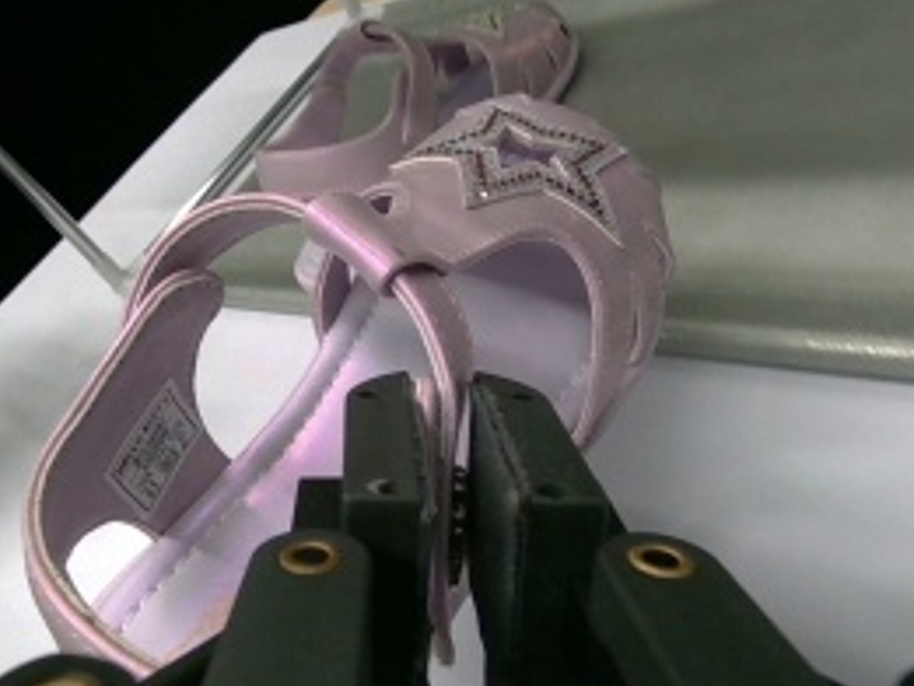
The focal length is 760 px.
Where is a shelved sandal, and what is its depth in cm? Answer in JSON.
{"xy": [506, 302], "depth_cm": 17.5}
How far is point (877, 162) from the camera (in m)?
0.217
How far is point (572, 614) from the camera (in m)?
0.076
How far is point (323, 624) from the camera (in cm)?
6.1
